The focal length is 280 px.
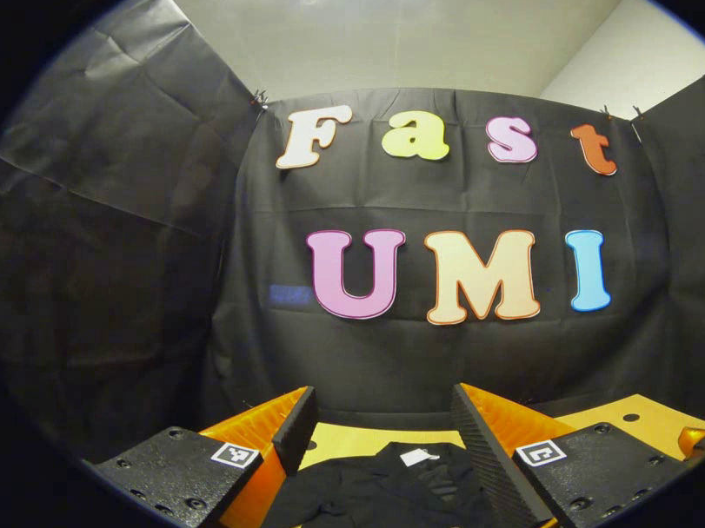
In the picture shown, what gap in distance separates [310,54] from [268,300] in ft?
7.02

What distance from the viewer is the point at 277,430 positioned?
0.10m

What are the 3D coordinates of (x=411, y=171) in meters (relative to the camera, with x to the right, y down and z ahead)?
(0.179, -0.328, 0.798)

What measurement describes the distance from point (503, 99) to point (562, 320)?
0.92m

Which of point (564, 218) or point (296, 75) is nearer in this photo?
point (564, 218)

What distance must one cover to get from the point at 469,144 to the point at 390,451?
0.99m

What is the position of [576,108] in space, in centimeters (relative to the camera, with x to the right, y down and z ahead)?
(87.8, -71.7, 65.2)

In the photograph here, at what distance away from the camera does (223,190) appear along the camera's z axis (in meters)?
0.89

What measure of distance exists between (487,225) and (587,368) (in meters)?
0.63

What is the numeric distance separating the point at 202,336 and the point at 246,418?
837 millimetres

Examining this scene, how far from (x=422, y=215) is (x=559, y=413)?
0.86 m

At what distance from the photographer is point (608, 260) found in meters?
0.58

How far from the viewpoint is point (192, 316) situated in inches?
29.17

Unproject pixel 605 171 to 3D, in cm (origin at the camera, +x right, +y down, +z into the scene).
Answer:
(86.6, -36.6, 59.8)

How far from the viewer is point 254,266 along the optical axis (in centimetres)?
93.0

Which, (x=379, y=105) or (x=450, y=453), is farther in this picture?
(x=379, y=105)

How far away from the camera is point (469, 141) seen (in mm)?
760

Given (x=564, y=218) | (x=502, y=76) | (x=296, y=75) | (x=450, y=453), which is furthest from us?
(x=296, y=75)

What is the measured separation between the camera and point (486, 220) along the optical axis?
715 mm

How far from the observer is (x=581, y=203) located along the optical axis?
2.055 ft

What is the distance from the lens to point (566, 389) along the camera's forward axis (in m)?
0.58

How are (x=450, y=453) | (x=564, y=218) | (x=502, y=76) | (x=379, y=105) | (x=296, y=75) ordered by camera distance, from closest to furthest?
(x=450, y=453), (x=564, y=218), (x=379, y=105), (x=502, y=76), (x=296, y=75)

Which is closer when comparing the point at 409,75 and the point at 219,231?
the point at 219,231
